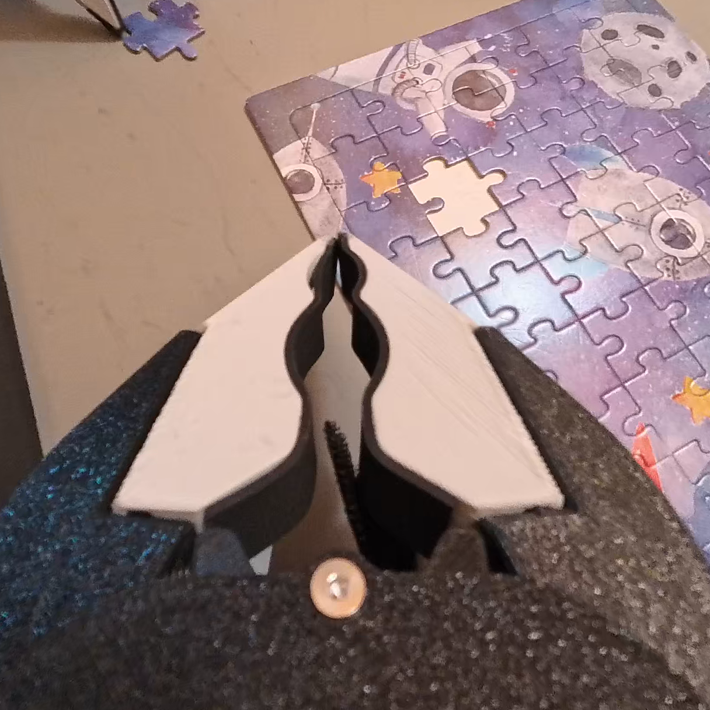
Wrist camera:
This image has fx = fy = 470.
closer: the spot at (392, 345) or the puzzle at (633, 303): The spot at (392, 345)
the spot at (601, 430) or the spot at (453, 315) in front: The spot at (601, 430)
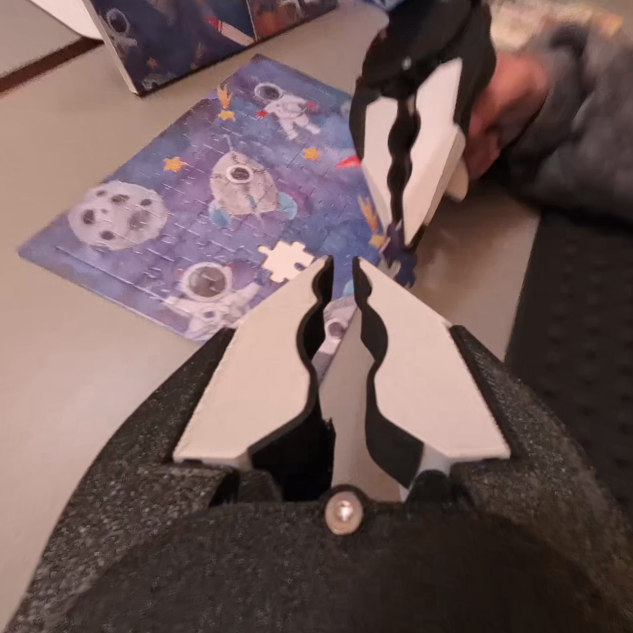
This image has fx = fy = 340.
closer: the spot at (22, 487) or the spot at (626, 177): The spot at (22, 487)
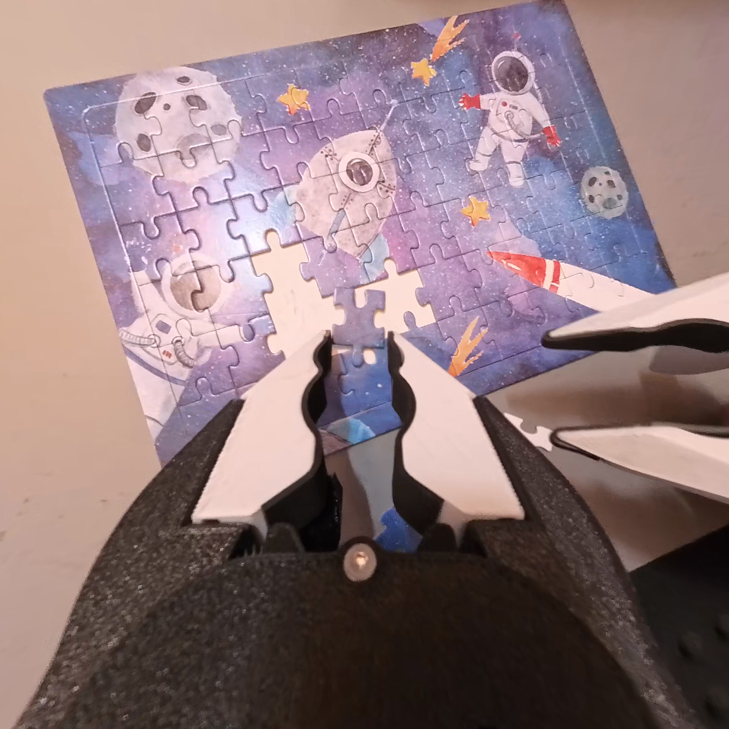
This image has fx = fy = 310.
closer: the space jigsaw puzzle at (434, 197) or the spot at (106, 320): The spot at (106, 320)
